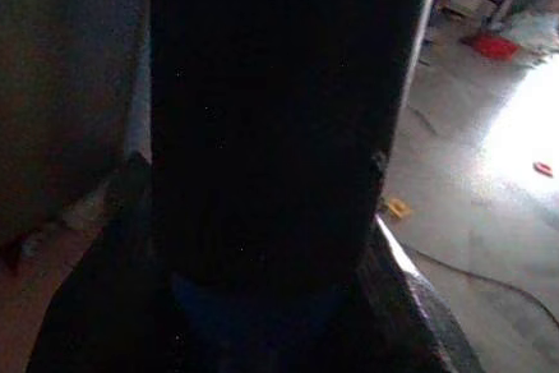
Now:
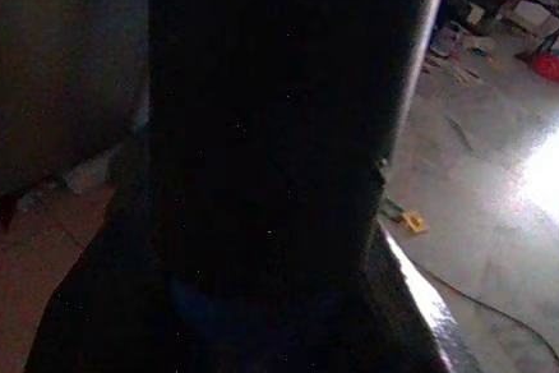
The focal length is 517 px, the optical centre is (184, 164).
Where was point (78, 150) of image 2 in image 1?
[73, 186]
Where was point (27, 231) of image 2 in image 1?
[35, 273]
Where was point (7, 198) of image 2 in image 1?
[9, 244]
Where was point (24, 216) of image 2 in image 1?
[29, 259]
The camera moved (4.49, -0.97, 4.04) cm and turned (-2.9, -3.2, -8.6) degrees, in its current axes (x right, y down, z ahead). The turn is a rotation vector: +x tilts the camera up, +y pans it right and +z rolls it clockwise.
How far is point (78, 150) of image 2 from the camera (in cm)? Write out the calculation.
Same point in image 1: (73, 186)
Lens distortion: small
With the camera's turn undone = (73, 186) rotated by (2.9, 3.2, 8.6) degrees = (103, 145)
Parallax in x = 103 - 78 = 25 px
Pixels from centre = 103 - 184 = -81 px
Depth = (focal length * move right - pixels from centre * move ahead) / parallax = (517 * 4.49 - (-81) * 4.04) / 25 = (2321.33 - (-327.24)) / 25 = 2648.57 / 25 = 105.9 cm
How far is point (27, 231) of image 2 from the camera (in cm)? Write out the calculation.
Same point in image 1: (35, 273)
Lens distortion: small
With the camera's turn undone = (35, 273) rotated by (2.9, 3.2, 8.6) degrees = (55, 224)
Parallax in x = 55 - 27 = 28 px
Pixels from centre = 55 - 184 = -129 px
Depth = (focal length * move right - pixels from centre * move ahead) / parallax = (517 * 4.49 - (-129) * 4.04) / 28 = (2321.33 - (-521.16)) / 28 = 2842.49 / 28 = 101.5 cm
